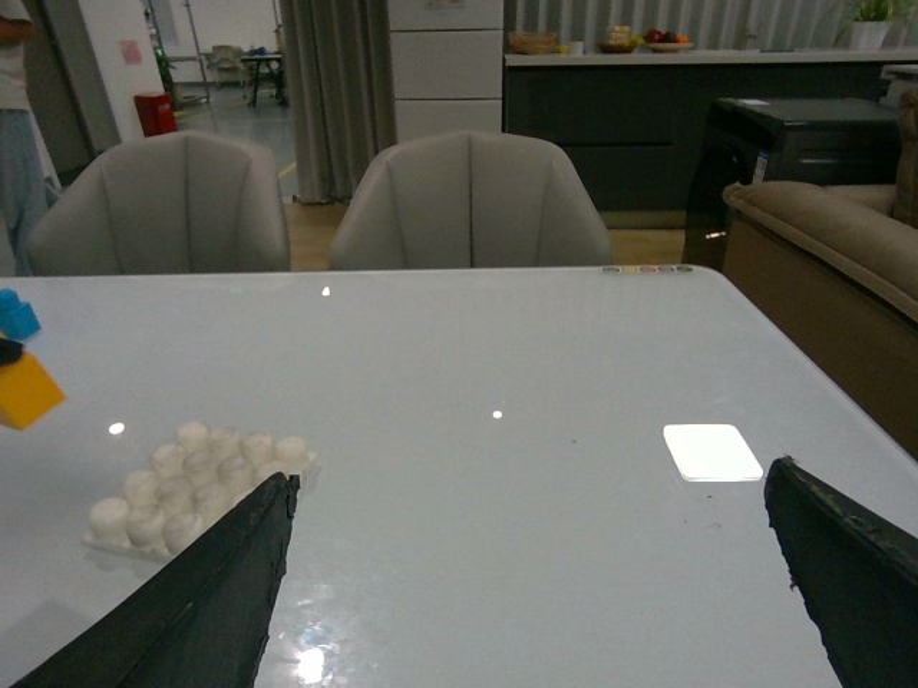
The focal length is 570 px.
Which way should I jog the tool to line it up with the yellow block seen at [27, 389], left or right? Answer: Left
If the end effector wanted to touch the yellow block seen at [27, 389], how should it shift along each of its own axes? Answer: 27.7 centimeters to the left, then 12.7 centimeters down, then 21.6 centimeters forward
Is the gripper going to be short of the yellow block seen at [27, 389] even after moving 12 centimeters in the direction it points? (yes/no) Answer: Yes
